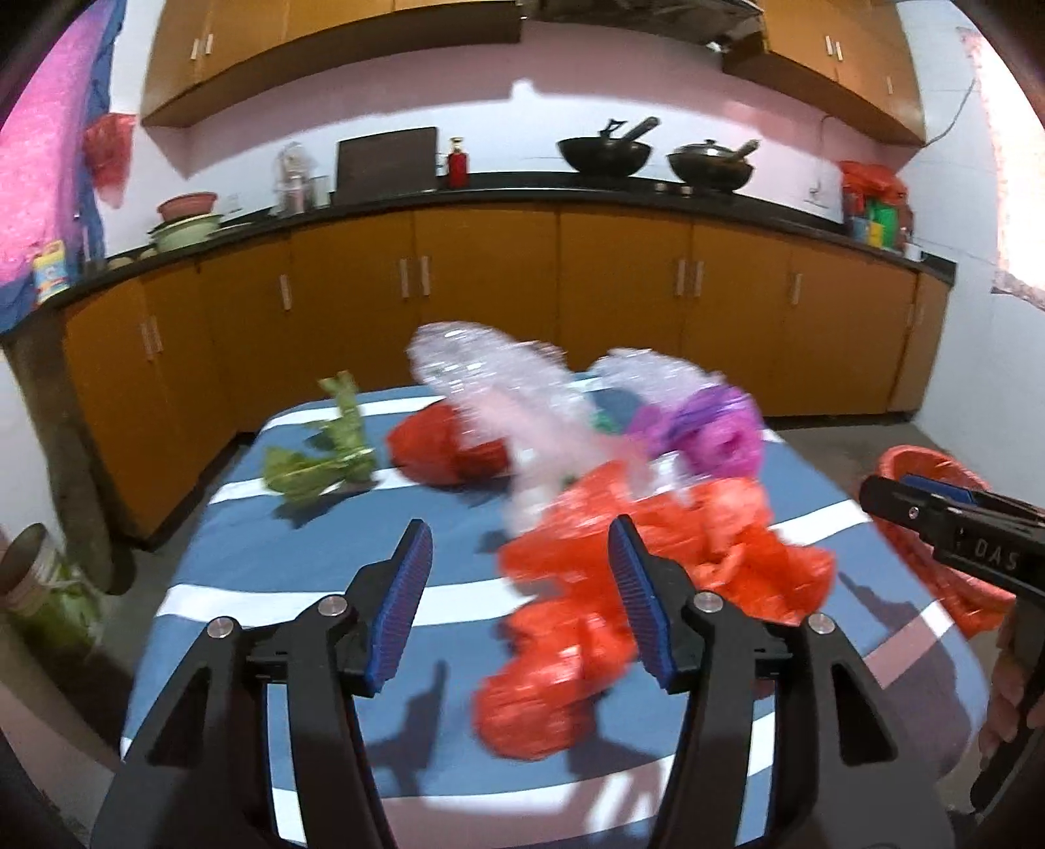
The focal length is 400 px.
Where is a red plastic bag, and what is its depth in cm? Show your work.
Pixel: (426, 449)
Endpoints: (402, 421), (481, 478)
Apparent size = √((481 - 402)² + (478 - 421)²) = 97 px
Actual size ≈ 7.8 cm
Distance from the camera = focal length · actual size / apparent size = 400 · 7.8 / 97 = 32.2 cm
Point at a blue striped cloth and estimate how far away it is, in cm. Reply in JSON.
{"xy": [255, 561], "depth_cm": 23.5}
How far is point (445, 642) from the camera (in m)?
0.20
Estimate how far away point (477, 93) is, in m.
1.18
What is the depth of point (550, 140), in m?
1.28
